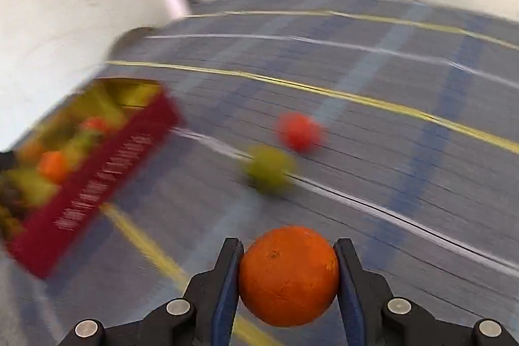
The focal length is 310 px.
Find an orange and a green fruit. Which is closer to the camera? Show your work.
Orange: pixel (289, 270), depth ~ 9.6 cm
Green fruit: pixel (267, 167), depth ~ 21.0 cm
Comparison: 9.6 < 21.0
Closer to the camera: orange
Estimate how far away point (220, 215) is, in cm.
22.5
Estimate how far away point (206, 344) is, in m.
0.067
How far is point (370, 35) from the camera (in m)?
0.390
